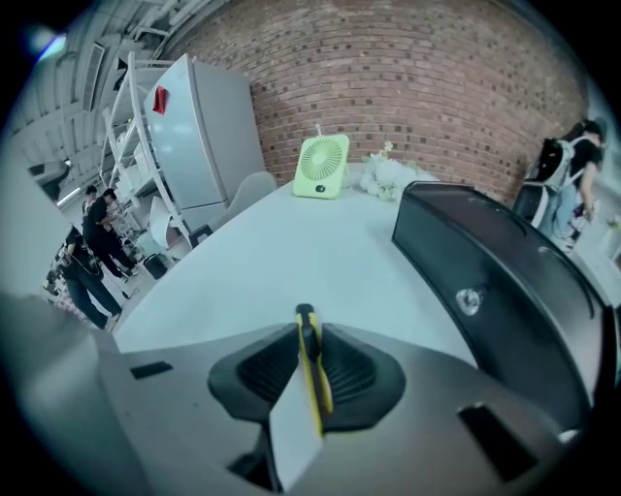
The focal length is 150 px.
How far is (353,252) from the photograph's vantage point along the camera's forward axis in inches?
7.15

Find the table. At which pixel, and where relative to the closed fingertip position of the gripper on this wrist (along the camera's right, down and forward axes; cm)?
(290, 253), offset (-2.2, -4.9, 9.0)

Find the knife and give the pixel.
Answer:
(313, 379)

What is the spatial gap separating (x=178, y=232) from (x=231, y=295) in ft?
7.697

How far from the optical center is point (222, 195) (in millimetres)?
711

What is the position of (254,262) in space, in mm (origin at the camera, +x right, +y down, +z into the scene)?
(-77, 16, 191)

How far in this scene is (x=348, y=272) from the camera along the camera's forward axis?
158 millimetres

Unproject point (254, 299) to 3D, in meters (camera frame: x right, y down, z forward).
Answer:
(-0.060, 0.052, 0.143)

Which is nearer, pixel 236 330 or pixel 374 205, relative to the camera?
pixel 236 330

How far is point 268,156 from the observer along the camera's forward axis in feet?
3.518

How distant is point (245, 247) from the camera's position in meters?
0.221

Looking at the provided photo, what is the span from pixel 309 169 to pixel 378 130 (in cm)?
84.8

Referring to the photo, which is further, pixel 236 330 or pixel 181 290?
pixel 181 290

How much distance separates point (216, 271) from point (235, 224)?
149 mm

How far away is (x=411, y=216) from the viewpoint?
0.450 ft

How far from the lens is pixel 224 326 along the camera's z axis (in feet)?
0.395

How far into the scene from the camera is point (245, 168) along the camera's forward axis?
85.8 centimetres

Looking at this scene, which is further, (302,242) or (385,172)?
(385,172)

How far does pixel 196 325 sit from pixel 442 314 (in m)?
0.243
